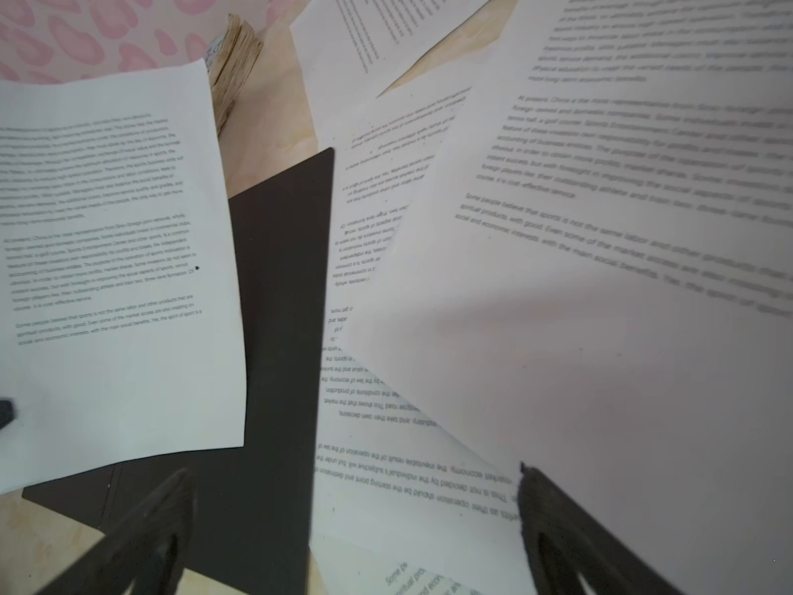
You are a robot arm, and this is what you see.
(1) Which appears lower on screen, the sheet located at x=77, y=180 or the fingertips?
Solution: the fingertips
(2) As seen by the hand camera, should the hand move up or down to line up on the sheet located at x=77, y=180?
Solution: up
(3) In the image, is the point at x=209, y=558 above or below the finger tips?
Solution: below
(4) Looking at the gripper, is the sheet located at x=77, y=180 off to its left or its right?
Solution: left
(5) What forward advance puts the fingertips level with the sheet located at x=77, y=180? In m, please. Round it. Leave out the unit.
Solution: 0.22
